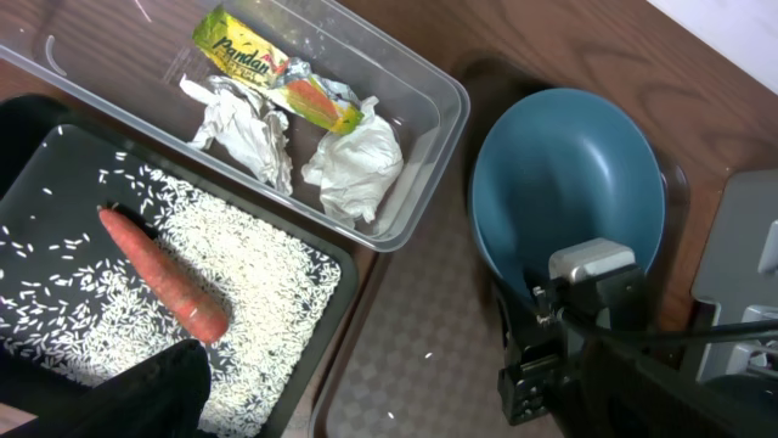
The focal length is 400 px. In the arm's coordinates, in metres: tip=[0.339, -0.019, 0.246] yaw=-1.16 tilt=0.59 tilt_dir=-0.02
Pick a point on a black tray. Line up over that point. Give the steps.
Black tray: at (33, 116)
Where the gripper would land: (310, 278)
Offset right in the picture ≈ -0.195 m
Offset up in the picture ≈ 0.115 m
Picture right, in the arm's axes = (cos(yaw), sin(yaw)) = (cos(-1.16), sin(-1.16)) = (0.399, -0.917)
Picture up, in the arm's axes = (-sin(yaw), cos(yaw)) = (0.917, 0.399)
Move = offset right × picture right + offset up × picture up = -0.195 × (0.399, -0.917) + 0.115 × (0.917, 0.399) = (0.028, 0.225) m
New position = tip + move = (0.339, -0.019) + (0.028, 0.225) = (0.367, 0.206) m
Length of the move = √(0.028² + 0.225²) = 0.227 m
Already lined up (within 0.02 m)? 0.227 ≥ 0.02, so no
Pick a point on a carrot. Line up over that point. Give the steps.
Carrot: at (187, 302)
Where the gripper would land: (310, 278)
Offset right in the picture ≈ -0.092 m
Offset up in the picture ≈ -0.016 m
Picture right, in the arm's axes = (cos(yaw), sin(yaw)) = (cos(-1.16), sin(-1.16)) = (0.399, -0.917)
Picture up, in the arm's axes = (-sin(yaw), cos(yaw)) = (0.917, 0.399)
Move = offset right × picture right + offset up × picture up = -0.092 × (0.399, -0.917) + (-0.016) × (0.917, 0.399) = (-0.051, 0.078) m
New position = tip + move = (0.339, -0.019) + (-0.051, 0.078) = (0.288, 0.059) m
Length of the move = √((-0.051)² + 0.078²) = 0.093 m
Already lined up (within 0.02 m)? 0.093 ≥ 0.02, so no
